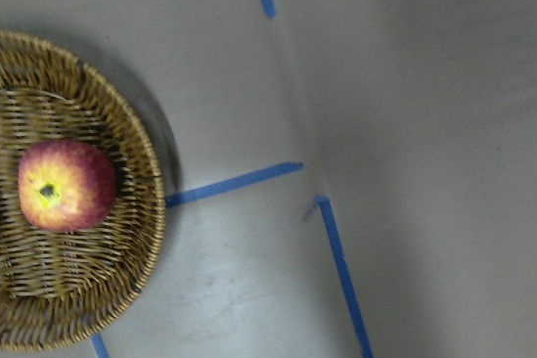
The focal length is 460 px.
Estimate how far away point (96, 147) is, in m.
0.380
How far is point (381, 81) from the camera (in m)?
0.379
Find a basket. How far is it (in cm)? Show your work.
Position in the image: (52, 289)
Opposite edges: (71, 53), (71, 343)
Size in pixels = 343 - 53 = 290 px
True size ≈ 22.7 cm
Depth = focal length × true size / size in pixels = 460 × 22.7 / 290 = 36.0 cm
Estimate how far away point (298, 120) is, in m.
0.383
